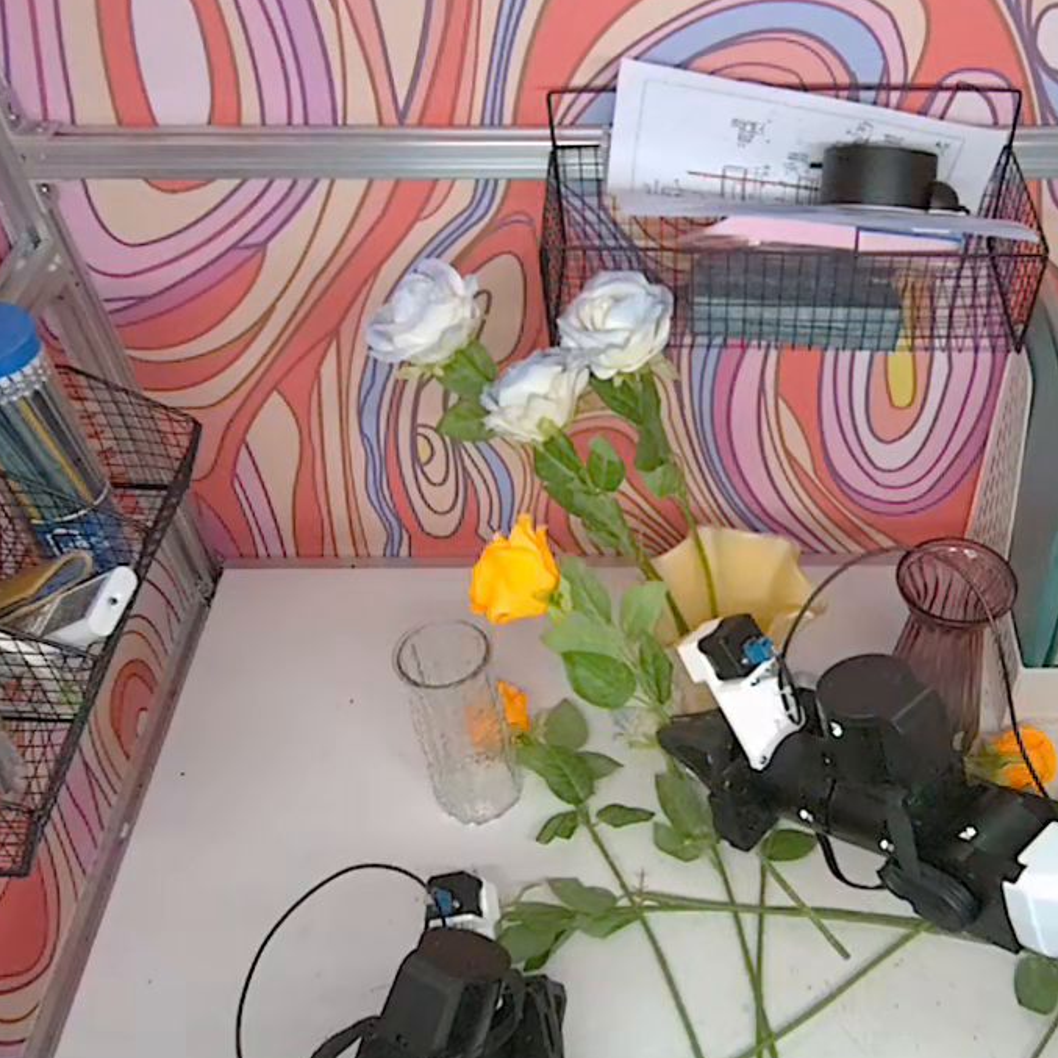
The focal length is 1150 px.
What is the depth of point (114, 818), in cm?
108.4
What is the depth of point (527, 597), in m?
0.763
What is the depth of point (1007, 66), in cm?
89.2
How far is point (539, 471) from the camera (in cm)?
83.4
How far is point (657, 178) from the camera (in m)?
0.878
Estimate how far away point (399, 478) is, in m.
1.188
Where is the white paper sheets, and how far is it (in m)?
(688, 142), 0.871 m
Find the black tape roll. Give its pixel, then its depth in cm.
(907, 174), 83.7 cm
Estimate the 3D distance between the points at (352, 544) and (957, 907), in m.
0.858
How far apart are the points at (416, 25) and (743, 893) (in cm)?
73.0
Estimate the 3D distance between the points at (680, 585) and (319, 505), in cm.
49.1
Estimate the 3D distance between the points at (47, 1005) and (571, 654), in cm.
58.4
